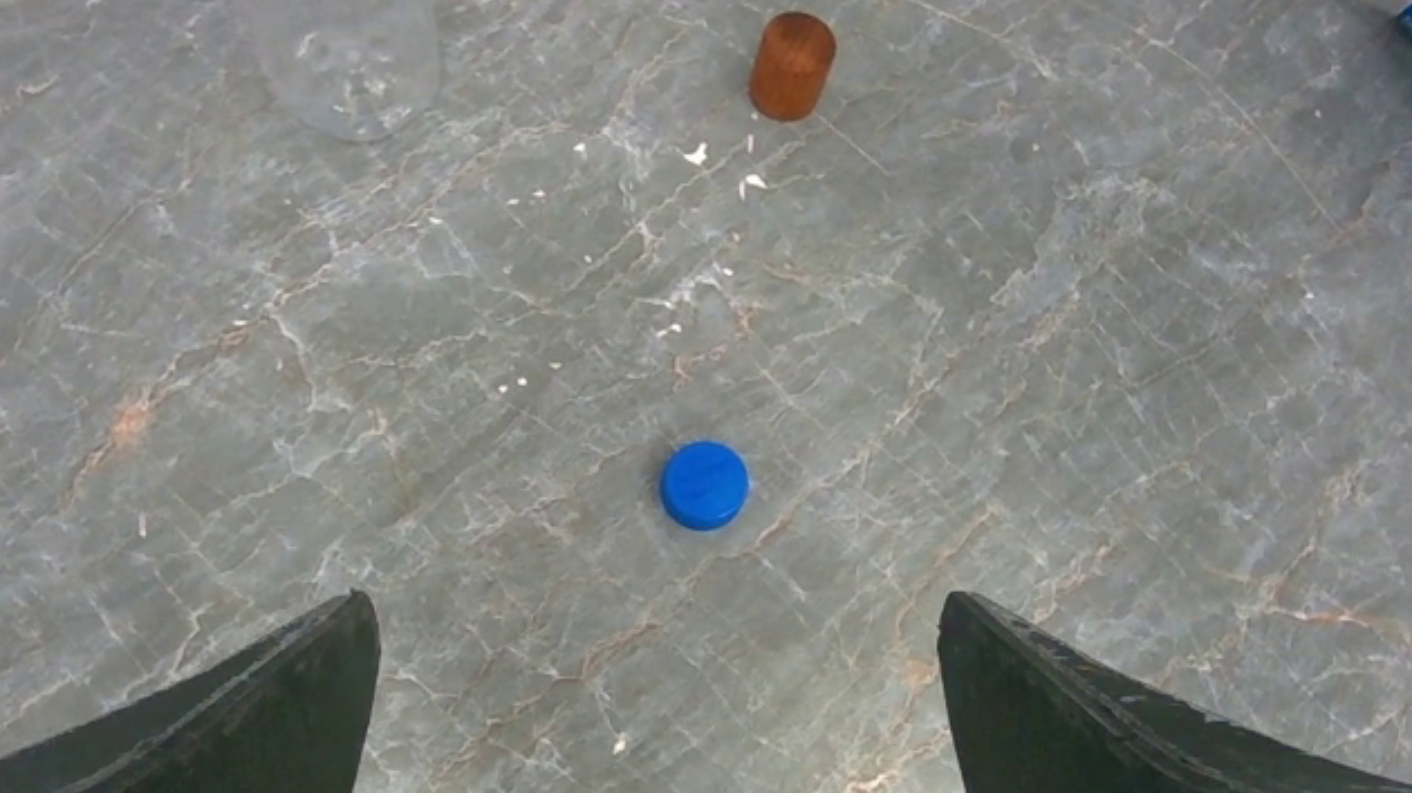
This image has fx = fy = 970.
Is the blue cap more than 6.2 cm in width? Answer yes or no.
=> no
Say the depth of the bottle at column 335, row 12. (Unit: centimeters) A rough figure will do.
=> 37
